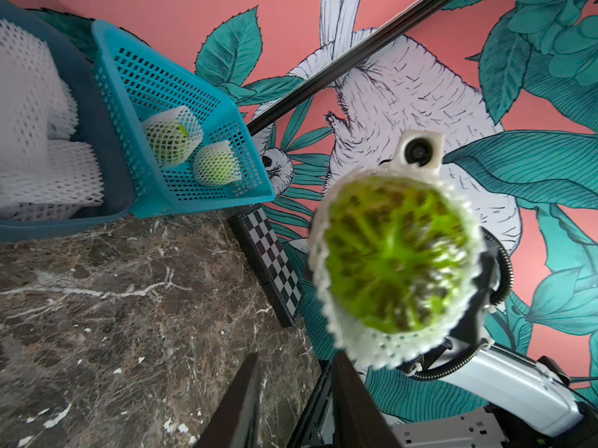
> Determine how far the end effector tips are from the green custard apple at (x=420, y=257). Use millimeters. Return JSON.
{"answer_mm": 68}
